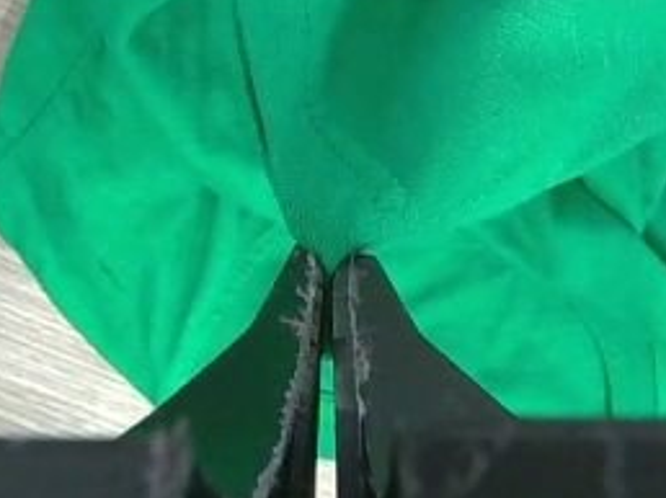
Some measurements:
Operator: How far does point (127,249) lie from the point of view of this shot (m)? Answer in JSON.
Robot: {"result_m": 0.309}
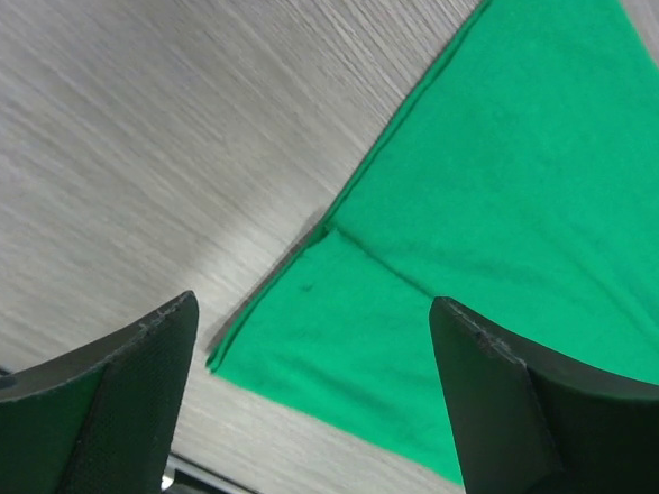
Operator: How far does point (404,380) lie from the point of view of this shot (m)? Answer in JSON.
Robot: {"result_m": 0.317}
